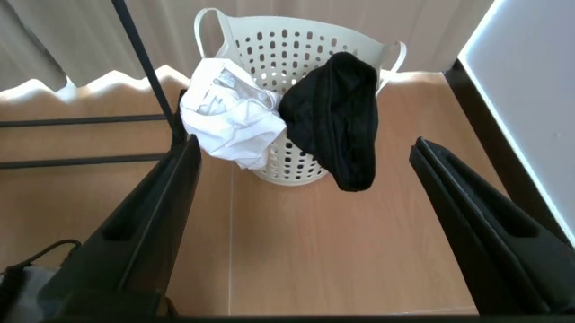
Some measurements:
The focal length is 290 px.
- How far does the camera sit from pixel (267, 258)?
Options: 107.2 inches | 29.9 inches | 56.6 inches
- 29.9 inches
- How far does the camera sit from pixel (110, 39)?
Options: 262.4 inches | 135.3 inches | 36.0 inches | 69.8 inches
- 36.0 inches
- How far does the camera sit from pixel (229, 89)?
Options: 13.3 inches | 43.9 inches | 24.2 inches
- 24.2 inches
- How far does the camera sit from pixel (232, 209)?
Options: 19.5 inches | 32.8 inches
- 32.8 inches
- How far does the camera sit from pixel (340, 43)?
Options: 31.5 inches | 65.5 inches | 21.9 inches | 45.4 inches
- 31.5 inches
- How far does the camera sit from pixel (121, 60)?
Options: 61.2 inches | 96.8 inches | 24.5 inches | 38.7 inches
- 38.7 inches
